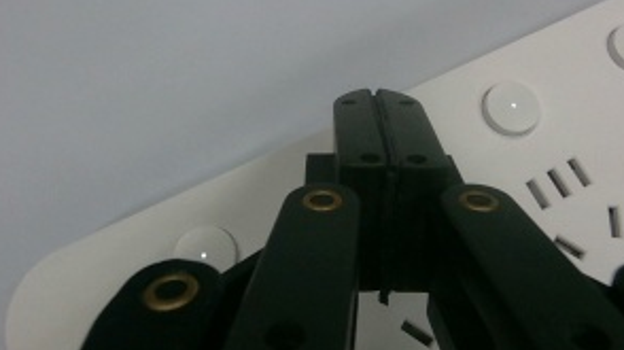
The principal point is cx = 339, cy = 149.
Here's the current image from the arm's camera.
- What is the position of the round button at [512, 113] expressed in the camera frame? Axes: x right, y down, z forward. Answer in cm.
= (4.4, -0.9, 11.6)
- Please state where the power strip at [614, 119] is relative to the camera as three numbers (x, y, z) in cm, using axes x right, y down, z forward.
= (7.1, -0.8, 11.8)
